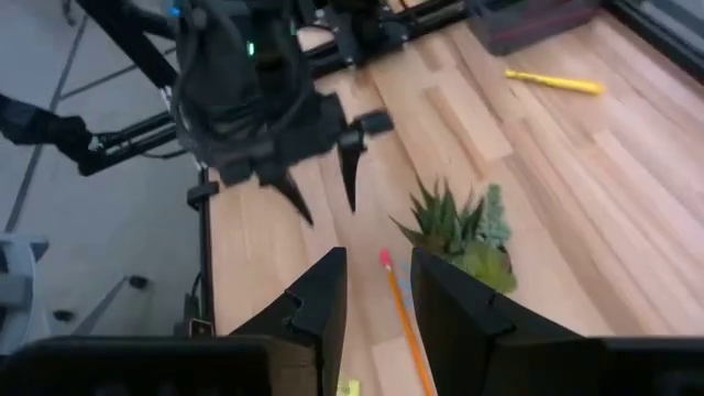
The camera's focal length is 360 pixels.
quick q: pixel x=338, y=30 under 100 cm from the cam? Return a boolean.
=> true
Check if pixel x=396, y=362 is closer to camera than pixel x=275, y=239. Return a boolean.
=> true
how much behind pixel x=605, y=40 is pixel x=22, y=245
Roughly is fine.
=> 60 cm
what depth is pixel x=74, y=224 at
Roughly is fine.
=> 190 cm
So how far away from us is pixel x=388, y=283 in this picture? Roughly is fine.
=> 45 cm
